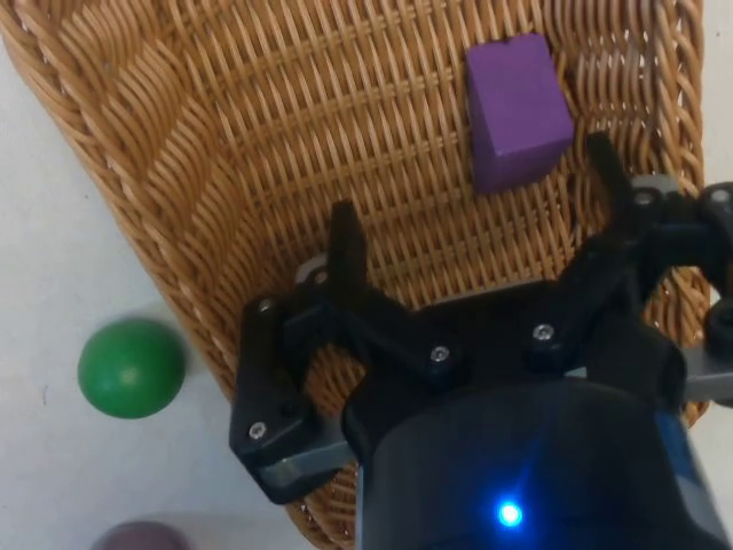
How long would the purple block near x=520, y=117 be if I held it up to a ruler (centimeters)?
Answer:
5.5 cm, roughly.
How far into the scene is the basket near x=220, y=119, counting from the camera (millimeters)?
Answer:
It's roughly 264 mm from the lens.
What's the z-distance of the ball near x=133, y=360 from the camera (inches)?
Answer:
It's 11.6 in away.
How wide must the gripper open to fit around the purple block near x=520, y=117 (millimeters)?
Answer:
36 mm or so.
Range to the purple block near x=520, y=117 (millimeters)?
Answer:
I'd estimate 249 mm.
